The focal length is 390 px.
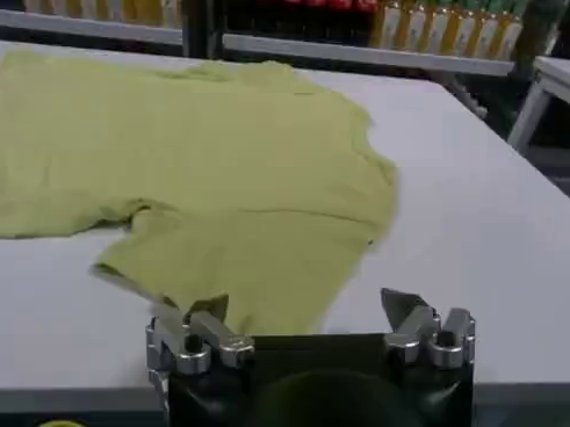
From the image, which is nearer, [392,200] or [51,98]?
[392,200]

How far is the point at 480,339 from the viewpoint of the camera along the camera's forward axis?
0.247 m

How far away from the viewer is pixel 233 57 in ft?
3.919

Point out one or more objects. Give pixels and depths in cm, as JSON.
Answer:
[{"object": "sleeve", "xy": [246, 251], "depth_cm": 28.6}]

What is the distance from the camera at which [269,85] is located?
0.596m

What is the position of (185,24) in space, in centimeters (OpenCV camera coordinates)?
(-26.3, -49.8, 103.1)

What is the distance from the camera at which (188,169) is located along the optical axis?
0.371 m

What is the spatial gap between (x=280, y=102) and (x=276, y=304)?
0.351 meters

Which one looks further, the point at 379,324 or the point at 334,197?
the point at 334,197

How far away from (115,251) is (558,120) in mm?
2635

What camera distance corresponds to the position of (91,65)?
567 millimetres

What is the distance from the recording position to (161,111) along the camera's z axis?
18.41 inches

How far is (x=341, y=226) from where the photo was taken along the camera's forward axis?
0.325 metres

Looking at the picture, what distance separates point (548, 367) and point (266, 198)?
24.1 centimetres

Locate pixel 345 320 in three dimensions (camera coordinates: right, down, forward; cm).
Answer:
(4.0, 7.0, 24.9)

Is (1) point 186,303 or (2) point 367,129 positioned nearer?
(1) point 186,303

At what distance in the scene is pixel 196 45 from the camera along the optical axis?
3.409 feet

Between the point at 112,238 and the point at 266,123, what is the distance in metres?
0.245
